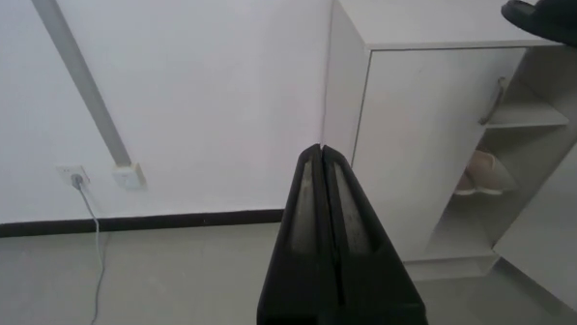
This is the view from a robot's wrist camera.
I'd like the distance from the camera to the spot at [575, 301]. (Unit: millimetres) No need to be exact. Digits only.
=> 842
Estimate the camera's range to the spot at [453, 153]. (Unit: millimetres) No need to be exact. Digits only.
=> 662
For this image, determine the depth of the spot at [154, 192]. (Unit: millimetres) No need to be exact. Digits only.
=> 1106
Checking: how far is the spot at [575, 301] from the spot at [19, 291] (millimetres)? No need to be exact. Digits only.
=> 1704
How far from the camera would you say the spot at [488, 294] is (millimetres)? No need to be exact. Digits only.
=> 1055
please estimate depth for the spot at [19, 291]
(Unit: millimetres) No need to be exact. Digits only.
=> 1067
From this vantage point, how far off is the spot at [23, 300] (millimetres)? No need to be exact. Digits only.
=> 1049
